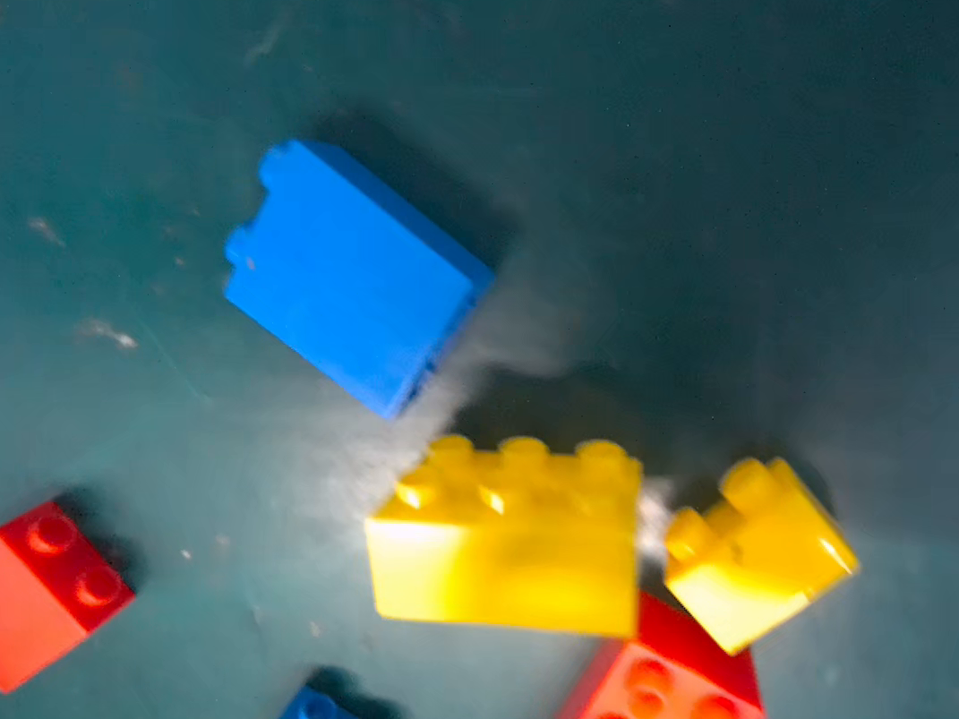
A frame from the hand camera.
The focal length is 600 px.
Question: If the red oblong lego at (30, 590) and the small yellow lego at (501, 538) were swept rightward together in the camera's view, which of the red oblong lego at (30, 590) or the small yellow lego at (501, 538) would be at the back, liable to be bumped from behind?
Answer: the red oblong lego

Question: Of the small yellow lego at (501, 538) and the red oblong lego at (30, 590), how many sit further left in the photo than the red oblong lego at (30, 590): none or one?
Answer: none

